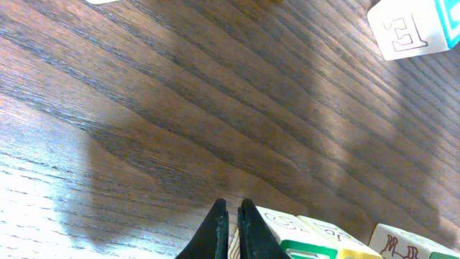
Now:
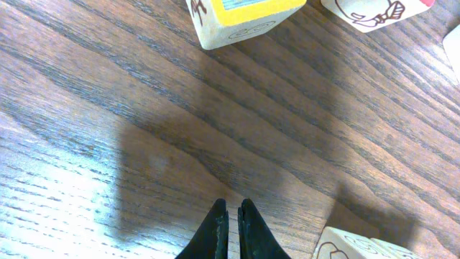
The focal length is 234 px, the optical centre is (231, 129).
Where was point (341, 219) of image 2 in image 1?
[266, 198]
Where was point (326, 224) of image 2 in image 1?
hidden
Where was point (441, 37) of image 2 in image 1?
[365, 10]
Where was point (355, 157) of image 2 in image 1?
[279, 132]
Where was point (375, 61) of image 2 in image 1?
[298, 30]
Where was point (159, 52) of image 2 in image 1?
[28, 2]
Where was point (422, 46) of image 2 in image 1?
[347, 18]
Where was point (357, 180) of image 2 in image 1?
[283, 157]
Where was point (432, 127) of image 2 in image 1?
[359, 103]
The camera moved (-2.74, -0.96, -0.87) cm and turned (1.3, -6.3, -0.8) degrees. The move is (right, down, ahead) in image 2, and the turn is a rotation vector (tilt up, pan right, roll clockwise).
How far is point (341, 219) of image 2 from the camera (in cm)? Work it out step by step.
In image 1: (266, 198)
Lens distortion: small
With the camera's turn undone = (266, 198) rotated by (-1.3, 6.3, 0.8) degrees = (292, 206)
Disparity in x = 292 - 341 = -49 px
Pixels from centre = 292 - 231 = 61 px
Depth = (focal length * move right - pixels from centre * move ahead) / disparity = (234 * (-2.74) - 61 * (-0.87)) / (-49) = (-641.16 - (-53.07)) / (-49) = -588.09 / (-49) = 12.0 cm
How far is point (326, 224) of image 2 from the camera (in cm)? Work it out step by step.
In image 1: hidden, so can't triangulate
Depth by eye ~ 11.8 cm
